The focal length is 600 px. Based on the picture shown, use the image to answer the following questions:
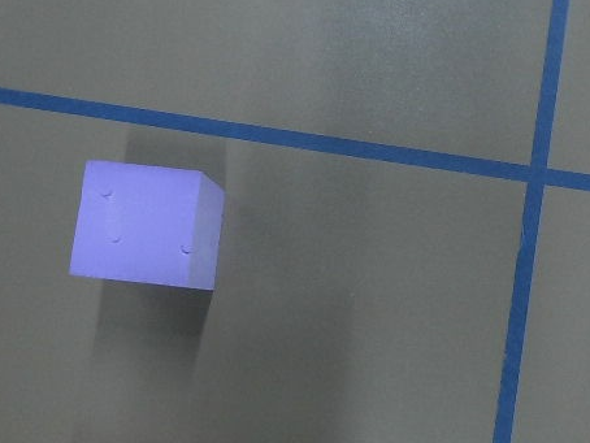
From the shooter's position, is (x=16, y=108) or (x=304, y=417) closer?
(x=304, y=417)

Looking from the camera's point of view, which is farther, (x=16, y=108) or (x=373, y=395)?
(x=16, y=108)

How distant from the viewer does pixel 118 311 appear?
36.7 centimetres

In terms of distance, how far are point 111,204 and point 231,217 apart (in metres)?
0.079

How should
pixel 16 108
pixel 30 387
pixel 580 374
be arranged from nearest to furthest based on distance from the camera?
pixel 580 374 < pixel 30 387 < pixel 16 108

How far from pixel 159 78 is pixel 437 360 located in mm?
243

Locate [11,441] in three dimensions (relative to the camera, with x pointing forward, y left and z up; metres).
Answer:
(0.362, 0.169, -0.131)

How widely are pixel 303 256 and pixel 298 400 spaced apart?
0.085 meters

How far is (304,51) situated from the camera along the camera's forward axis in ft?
1.239

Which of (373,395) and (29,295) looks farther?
(29,295)

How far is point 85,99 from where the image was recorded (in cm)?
38.7

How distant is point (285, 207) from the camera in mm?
366

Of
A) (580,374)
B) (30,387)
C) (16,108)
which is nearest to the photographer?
(580,374)

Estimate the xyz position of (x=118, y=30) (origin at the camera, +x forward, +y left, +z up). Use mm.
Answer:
(391, 112, 122)

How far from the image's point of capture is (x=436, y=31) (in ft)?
1.219

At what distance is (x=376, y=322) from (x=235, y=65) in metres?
0.182

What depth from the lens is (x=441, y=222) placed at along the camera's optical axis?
35.6 centimetres

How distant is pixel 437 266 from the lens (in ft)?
1.156

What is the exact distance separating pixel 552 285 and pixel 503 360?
0.174ft

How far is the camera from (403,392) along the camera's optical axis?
0.345 m

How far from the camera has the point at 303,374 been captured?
351mm

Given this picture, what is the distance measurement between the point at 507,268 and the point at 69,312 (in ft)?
0.867

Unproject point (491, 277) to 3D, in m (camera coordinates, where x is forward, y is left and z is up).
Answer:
(0.349, -0.116, -0.033)
